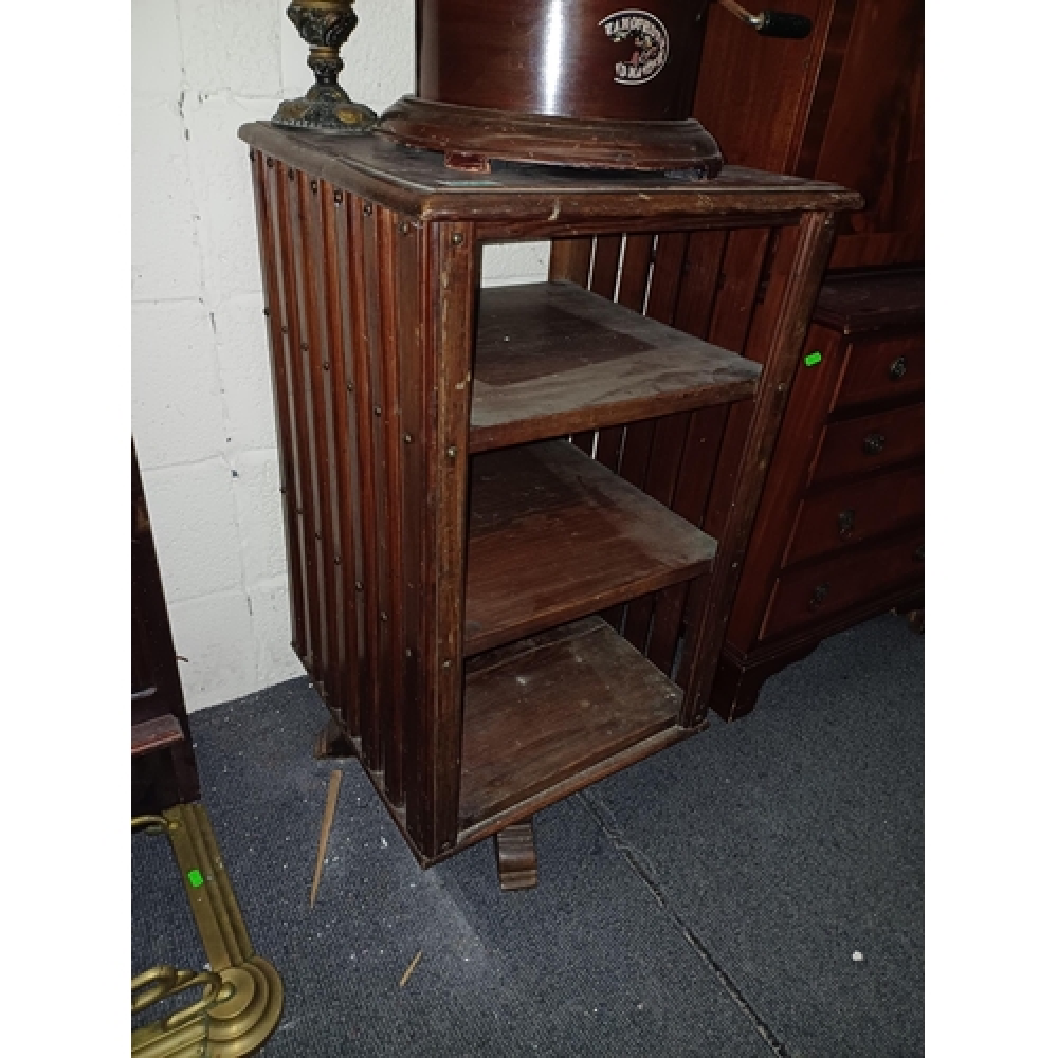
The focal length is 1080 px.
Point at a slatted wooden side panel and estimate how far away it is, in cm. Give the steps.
Position in the image: (375, 477)
Edges: (343, 191), (420, 851)
Apparent size = √((420 − 343)² + (851 − 191)²) = 664 px
Physical size ≈ 66.8 cm
Depth = focal length × physical size ÷ apparent size = 1080 × 66.8 ÷ 664 = 108.7 cm
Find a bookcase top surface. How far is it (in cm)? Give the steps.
Position in the image: (536, 185)
Edges: (240, 134), (858, 206)
Apparent size = √((858 − 240)² + (206 − 134)²) = 622 px
Physical size ≈ 55.0 cm
Depth = focal length × physical size ÷ apparent size = 1080 × 55.0 ÷ 622 = 95.5 cm
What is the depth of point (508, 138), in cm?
95.8
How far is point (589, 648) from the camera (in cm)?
149.3
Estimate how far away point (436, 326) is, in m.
0.905
